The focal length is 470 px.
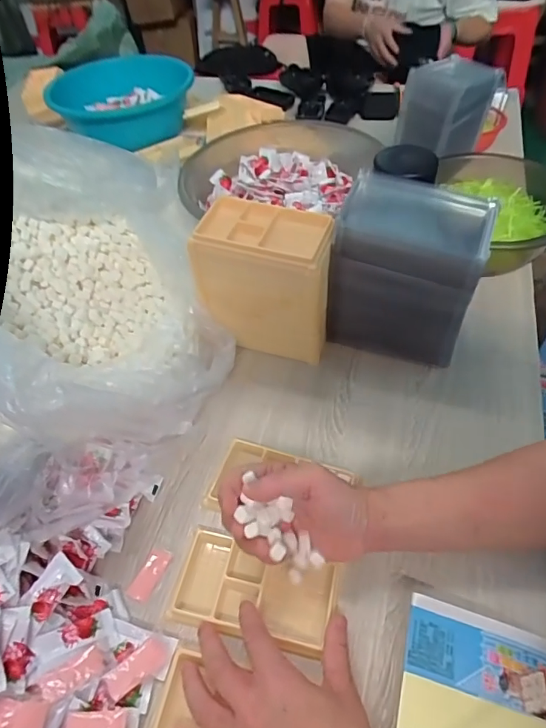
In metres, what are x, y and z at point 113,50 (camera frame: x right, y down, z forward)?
(-0.515, -1.011, 1.520)

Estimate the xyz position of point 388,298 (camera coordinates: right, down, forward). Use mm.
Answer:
(120, -68, 489)

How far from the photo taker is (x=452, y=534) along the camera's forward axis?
36.1cm

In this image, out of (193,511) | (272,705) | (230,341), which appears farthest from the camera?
(230,341)

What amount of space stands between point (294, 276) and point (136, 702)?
0.371 m

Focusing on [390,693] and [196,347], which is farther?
[196,347]

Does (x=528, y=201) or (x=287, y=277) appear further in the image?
(x=528, y=201)

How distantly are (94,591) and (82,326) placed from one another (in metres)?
0.300

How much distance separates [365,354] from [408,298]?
0.104 m

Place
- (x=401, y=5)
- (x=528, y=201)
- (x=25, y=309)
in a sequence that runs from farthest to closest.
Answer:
(x=401, y=5)
(x=528, y=201)
(x=25, y=309)

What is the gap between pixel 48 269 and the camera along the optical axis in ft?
2.027

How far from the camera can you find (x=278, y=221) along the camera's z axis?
0.493 m

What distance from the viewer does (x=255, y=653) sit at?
0.326m

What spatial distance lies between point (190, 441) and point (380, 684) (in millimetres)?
272

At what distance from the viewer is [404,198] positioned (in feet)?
1.603

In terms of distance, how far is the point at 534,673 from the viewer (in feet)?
1.098

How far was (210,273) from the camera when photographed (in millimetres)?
491

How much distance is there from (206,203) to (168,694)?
1.921ft

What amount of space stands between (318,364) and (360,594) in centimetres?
24.7

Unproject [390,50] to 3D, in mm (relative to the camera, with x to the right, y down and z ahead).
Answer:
(332, -887, 1335)

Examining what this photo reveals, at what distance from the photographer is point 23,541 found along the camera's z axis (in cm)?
37.8

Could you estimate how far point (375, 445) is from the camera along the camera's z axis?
1.586 ft

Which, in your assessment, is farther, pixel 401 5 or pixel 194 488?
pixel 401 5
